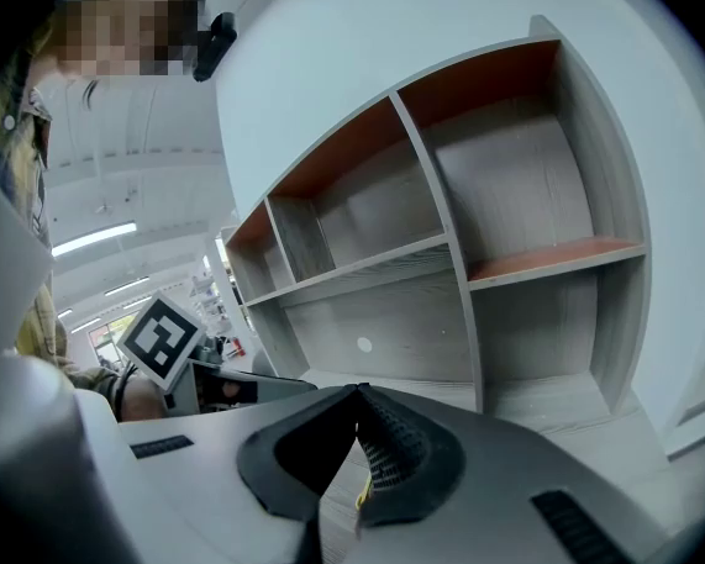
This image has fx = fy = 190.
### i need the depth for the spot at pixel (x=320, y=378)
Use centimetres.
61.9 cm

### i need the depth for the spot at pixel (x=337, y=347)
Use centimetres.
58.7 cm

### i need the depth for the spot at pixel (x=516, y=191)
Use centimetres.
23.7 cm

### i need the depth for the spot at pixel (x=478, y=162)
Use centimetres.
25.9 cm

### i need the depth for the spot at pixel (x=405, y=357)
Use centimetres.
45.2 cm

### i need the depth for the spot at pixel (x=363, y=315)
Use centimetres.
49.0 cm

